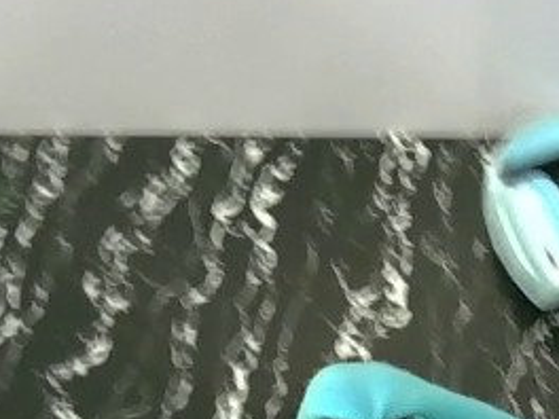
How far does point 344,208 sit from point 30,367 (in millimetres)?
337

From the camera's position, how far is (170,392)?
75.2cm

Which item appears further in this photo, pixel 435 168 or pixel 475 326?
pixel 435 168

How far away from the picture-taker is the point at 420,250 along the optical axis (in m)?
0.764

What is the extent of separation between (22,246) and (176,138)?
0.649ft

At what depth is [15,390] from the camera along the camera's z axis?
0.803 m

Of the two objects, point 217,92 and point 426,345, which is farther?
point 217,92

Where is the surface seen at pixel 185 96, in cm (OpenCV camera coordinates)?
(-9.2, -11.2, 87.9)

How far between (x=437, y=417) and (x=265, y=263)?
66.9 centimetres

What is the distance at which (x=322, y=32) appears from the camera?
0.756 metres

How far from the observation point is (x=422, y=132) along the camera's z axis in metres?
0.839

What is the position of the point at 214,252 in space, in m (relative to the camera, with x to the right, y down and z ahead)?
(-0.062, 0.044, 0.831)

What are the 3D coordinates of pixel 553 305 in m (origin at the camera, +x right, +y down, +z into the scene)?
(0.225, 0.078, 0.658)

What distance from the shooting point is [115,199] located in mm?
908

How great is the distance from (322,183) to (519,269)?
24.7cm

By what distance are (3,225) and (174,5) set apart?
1.066ft

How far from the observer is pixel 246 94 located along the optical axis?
852mm

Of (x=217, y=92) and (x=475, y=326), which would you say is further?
(x=217, y=92)

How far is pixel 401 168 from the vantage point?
2.709 ft

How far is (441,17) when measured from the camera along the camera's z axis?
2.322 ft

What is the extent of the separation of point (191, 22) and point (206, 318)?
26.9cm
